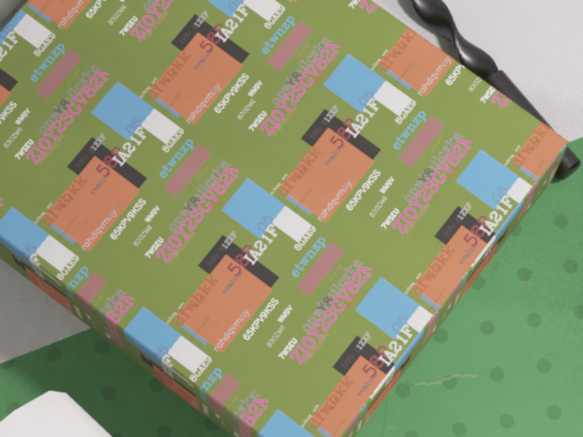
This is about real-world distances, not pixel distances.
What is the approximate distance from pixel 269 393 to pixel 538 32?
214mm

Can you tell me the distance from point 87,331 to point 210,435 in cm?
6.8

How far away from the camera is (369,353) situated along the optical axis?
0.805 meters

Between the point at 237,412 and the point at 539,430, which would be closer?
the point at 237,412

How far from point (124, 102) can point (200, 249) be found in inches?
2.69

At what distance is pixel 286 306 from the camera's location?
2.656 ft

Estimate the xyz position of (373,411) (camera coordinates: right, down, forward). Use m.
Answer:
(0.034, 0.080, 0.852)

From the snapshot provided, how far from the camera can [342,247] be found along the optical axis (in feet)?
2.678

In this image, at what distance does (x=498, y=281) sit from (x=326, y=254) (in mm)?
93

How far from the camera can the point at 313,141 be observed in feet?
2.717

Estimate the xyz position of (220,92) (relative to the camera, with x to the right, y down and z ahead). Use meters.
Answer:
(-0.029, -0.051, 0.833)

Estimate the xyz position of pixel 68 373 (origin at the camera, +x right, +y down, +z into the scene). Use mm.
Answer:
(-93, 64, 859)

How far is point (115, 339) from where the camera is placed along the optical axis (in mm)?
842

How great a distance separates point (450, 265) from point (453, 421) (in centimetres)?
7.7

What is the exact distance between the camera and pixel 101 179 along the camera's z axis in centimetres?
82.3

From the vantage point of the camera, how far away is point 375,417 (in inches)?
33.65

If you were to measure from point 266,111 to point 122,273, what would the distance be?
88 mm

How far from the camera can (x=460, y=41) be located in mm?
887

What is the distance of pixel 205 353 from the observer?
80.4 cm
